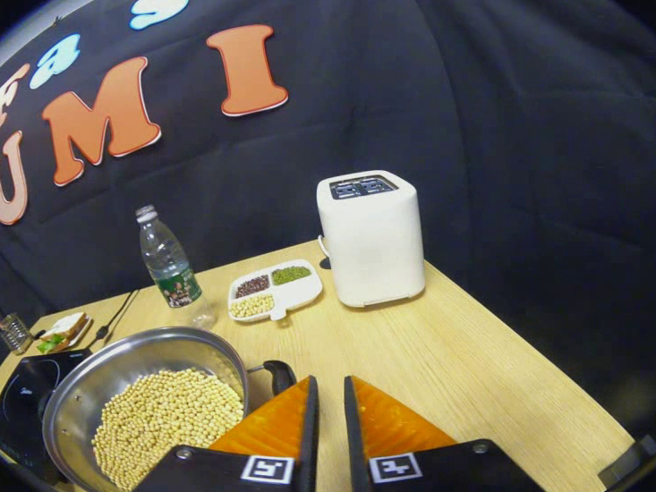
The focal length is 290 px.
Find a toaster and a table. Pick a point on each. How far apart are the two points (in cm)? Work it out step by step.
Toaster: at (371, 238), depth ≈ 31.0 cm
Table: at (467, 375), depth ≈ 22.5 cm
Offset across the image ≈ 17.0 cm
Depth offset = 31.0 − 22.5 = 8.5 cm
Distance = √(offset across the image² + depth offset²) = √(17.0² + 8.5²) = 19.0 cm
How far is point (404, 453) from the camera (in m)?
0.066
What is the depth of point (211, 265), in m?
0.686
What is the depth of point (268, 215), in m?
0.669
